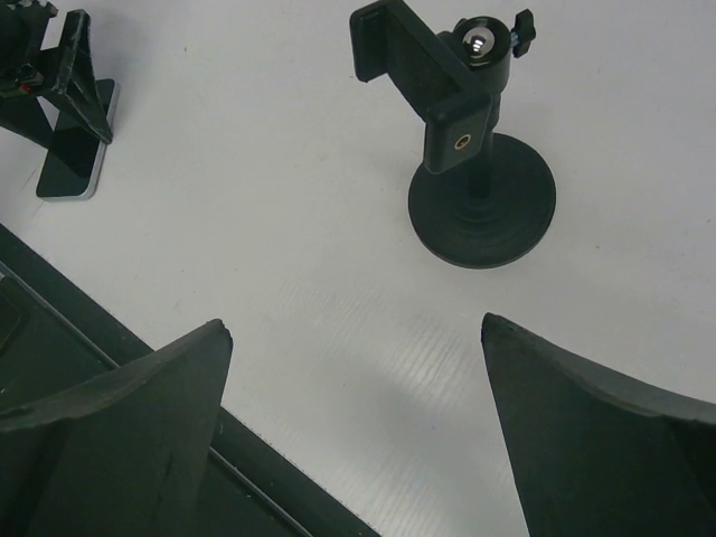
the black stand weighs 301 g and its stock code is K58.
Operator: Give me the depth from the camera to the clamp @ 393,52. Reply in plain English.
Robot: That's 191 mm.
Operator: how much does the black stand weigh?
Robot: it weighs 301 g.
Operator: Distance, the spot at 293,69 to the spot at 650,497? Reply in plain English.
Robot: The distance is about 447 mm.
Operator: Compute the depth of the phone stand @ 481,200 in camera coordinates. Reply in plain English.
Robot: The depth is 327 mm.
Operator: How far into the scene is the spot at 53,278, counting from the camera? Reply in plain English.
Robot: 439 mm from the camera.
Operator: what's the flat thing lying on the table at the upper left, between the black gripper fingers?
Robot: it looks like a phone with a dark screen.
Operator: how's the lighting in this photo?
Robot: a bit dim and flat
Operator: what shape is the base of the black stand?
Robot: it's a flat round disc.
